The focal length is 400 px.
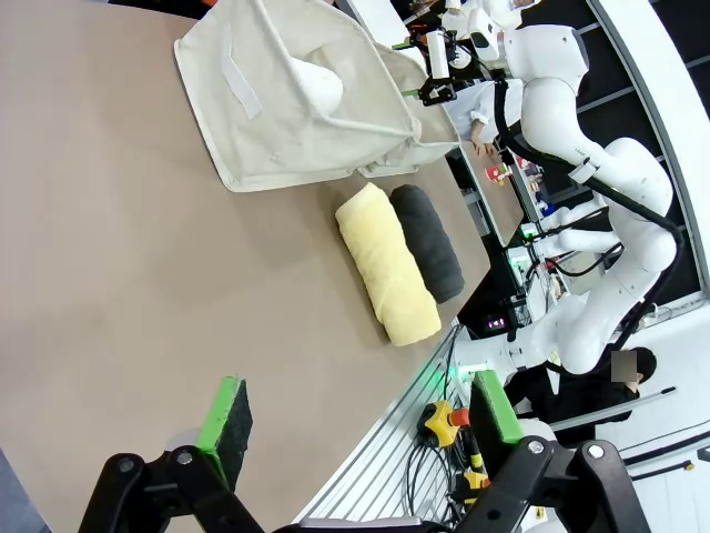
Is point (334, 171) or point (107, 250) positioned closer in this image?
point (107, 250)

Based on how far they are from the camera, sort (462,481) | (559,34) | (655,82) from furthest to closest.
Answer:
1. (655,82)
2. (462,481)
3. (559,34)

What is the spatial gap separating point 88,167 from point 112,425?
8.33 inches

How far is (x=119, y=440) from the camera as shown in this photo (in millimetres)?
239

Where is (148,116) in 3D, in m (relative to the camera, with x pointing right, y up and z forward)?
(-0.209, 0.159, 0.349)

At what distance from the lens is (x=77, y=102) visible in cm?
28.3

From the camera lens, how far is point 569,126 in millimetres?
543

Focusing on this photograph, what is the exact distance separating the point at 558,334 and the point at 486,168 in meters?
1.444

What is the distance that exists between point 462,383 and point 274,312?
2.511 feet

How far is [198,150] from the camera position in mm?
393

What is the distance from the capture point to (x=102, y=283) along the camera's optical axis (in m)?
0.270

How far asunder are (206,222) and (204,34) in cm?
22.1

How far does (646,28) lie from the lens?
2652 mm

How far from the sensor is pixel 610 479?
0.077m

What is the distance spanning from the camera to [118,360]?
0.262m

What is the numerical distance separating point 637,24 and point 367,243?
4.273m

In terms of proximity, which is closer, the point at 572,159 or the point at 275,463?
the point at 275,463

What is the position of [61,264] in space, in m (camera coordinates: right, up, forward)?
(-0.218, 0.006, 0.245)

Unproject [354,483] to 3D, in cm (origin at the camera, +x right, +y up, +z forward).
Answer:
(0.0, -35.5, 61.6)

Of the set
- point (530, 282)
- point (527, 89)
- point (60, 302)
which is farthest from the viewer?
point (530, 282)

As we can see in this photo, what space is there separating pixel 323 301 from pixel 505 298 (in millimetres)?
1706

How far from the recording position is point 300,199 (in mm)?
511

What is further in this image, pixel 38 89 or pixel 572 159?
pixel 572 159
